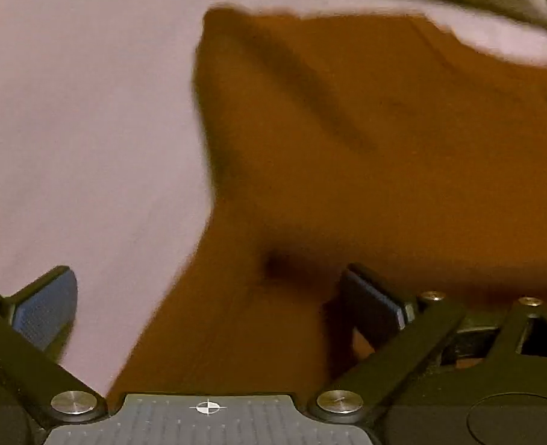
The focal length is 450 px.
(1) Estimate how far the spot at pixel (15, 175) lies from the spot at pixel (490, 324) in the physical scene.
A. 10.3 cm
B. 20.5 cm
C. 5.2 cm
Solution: B
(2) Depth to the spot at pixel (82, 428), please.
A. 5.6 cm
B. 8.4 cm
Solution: A
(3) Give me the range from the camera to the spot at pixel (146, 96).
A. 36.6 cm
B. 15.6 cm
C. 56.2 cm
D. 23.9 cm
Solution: D
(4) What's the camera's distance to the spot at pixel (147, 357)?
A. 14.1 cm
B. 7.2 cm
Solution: A
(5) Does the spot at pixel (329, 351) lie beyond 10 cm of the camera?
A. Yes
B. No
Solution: A
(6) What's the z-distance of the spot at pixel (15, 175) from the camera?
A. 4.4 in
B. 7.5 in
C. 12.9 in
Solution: B
